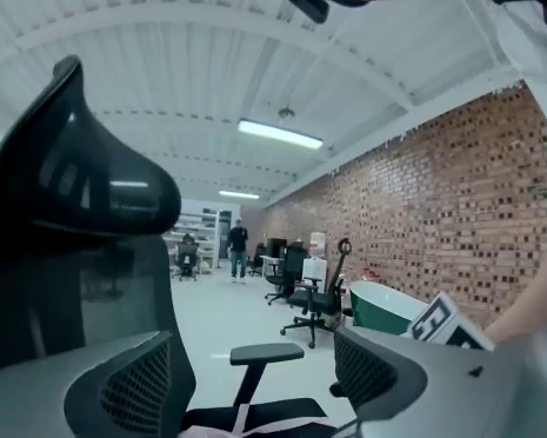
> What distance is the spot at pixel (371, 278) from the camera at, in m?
1.97 m
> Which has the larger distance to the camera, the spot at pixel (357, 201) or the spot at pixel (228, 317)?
The spot at pixel (357, 201)
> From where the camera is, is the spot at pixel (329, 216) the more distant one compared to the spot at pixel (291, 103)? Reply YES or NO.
YES
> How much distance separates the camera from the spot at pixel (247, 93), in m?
2.12 m
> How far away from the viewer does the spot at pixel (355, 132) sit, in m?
2.72 m
